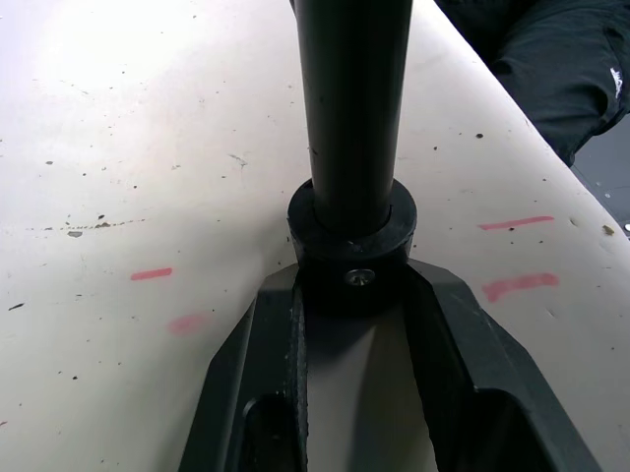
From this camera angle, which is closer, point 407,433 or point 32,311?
point 407,433

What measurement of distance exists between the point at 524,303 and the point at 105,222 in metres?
0.12

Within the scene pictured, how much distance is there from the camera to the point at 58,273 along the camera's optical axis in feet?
0.37

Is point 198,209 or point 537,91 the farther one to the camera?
point 537,91

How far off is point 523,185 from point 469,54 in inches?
3.22

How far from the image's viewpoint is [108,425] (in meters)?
0.09

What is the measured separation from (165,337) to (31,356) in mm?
34

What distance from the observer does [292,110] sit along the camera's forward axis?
15.4cm

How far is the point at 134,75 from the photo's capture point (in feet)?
0.57

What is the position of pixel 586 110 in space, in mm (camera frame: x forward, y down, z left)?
(454, -149, -323)

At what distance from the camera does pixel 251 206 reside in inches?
4.88

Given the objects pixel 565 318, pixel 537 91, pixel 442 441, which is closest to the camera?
pixel 442 441

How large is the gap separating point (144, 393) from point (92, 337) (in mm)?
23

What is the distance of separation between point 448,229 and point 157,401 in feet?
0.29

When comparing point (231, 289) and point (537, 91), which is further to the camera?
point (537, 91)

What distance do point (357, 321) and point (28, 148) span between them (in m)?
0.14

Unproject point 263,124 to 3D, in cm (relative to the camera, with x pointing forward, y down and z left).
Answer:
(14.9, -4.3, 1.9)

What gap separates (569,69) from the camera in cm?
45.5

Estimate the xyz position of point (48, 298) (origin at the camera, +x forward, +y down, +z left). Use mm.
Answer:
(108, 17, 74)

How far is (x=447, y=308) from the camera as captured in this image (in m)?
0.07

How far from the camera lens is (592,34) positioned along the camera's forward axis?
18.18 inches

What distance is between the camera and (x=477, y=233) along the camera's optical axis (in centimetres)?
11.4

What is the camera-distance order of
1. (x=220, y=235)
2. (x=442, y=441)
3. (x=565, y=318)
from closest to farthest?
1. (x=442, y=441)
2. (x=565, y=318)
3. (x=220, y=235)
